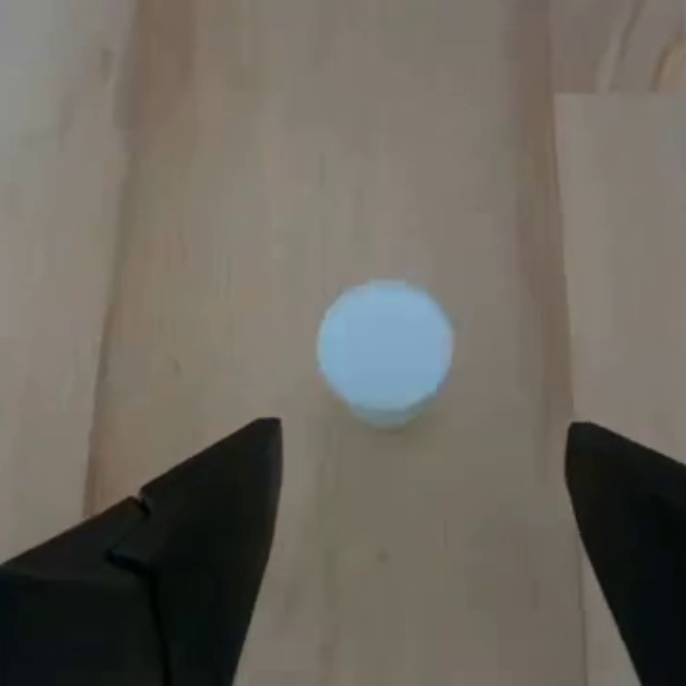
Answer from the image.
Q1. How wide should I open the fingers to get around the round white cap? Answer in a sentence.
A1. I'd say 2.6 cm.

